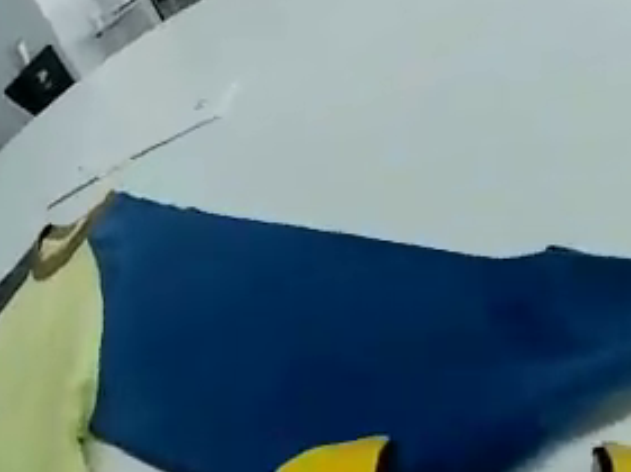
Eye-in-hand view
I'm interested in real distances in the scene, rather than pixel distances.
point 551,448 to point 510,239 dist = 8.5 cm
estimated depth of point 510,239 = 17.4 cm
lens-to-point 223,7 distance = 74.4 cm
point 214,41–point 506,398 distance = 60.1 cm
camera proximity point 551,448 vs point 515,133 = point 551,448
